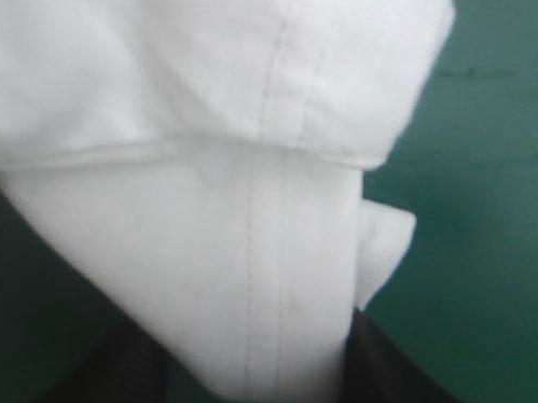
Query: side-to-side offset of the T-shirt at [245, 276] from fingertips
Answer in cm.
Result: 0.1 centimetres to the left
Query: Using the camera on the wrist, should the hand be nudged up or down to point right at the T-shirt at [245, 276]?
a. down b. up
Result: b
